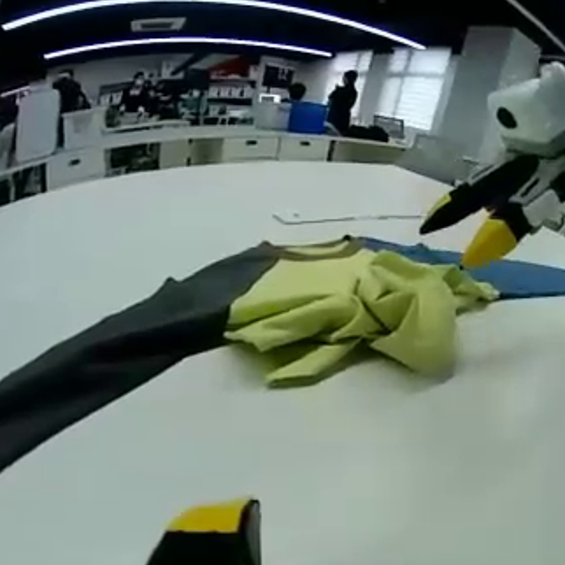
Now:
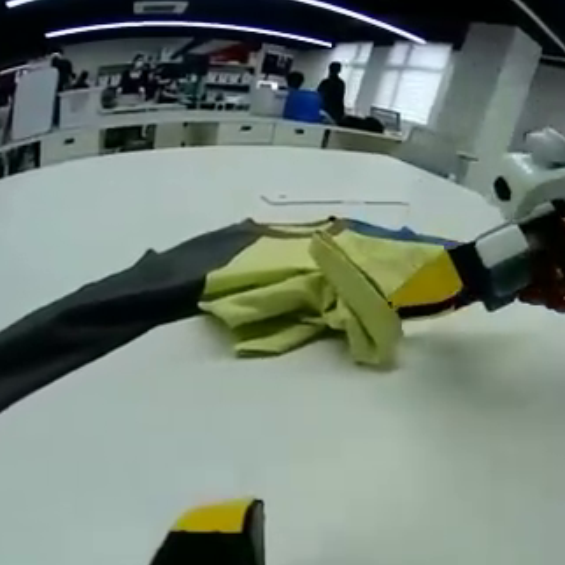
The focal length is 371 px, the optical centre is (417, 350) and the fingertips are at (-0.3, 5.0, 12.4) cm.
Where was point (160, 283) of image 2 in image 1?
[184, 313]
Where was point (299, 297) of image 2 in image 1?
[325, 317]
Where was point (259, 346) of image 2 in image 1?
[293, 372]
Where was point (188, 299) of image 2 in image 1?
[214, 329]
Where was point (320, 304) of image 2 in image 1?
[347, 323]
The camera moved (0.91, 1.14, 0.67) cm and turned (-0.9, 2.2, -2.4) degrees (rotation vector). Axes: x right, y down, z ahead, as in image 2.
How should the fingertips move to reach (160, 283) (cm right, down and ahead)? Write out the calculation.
Match in image 1: (184, 313)
Lens distortion: too large to triangulate
Depth ~ 24.5 cm
Right of the camera ~ -21.0 cm
Down from the camera ~ -5.4 cm
Offset = (right, down, depth) - fingertips = (-21.0, -5.4, 24.5) - (-0.3, 5.0, 12.4) = (-20.7, -10.4, 12.1) cm
Would the fingertips close on that exact spot? no
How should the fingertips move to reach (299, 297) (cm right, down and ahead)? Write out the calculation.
Match in image 1: (325, 317)
Lens distortion: too large to triangulate
Depth ~ 24.9 cm
Right of the camera ~ -8.3 cm
Down from the camera ~ -3.7 cm
Offset = (right, down, depth) - fingertips = (-8.3, -3.7, 24.9) - (-0.3, 5.0, 12.4) = (-8.0, -8.7, 12.5) cm
Would the fingertips close on that exact spot? no
